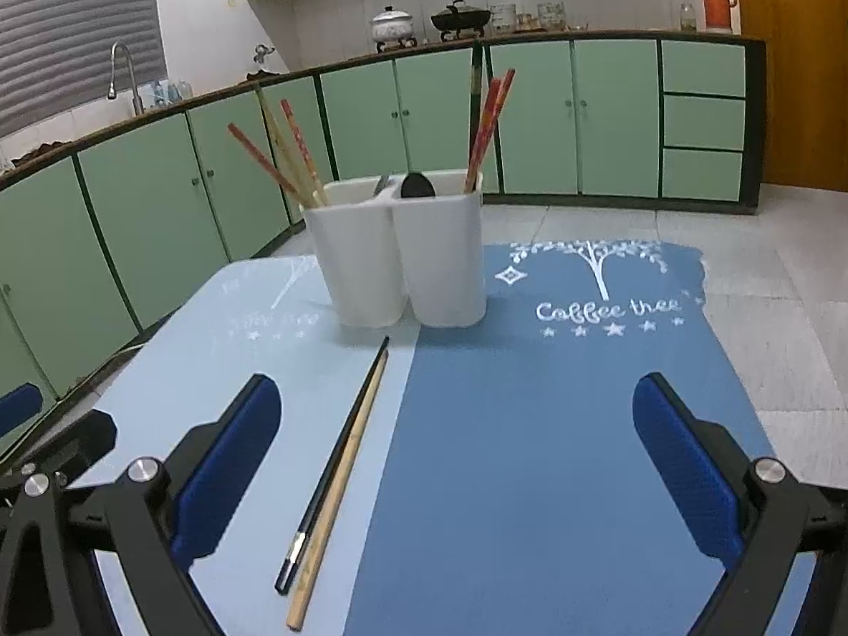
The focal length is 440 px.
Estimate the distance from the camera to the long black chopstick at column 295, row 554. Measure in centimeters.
19.5 centimetres
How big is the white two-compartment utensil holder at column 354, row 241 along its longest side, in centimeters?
13.9 centimetres
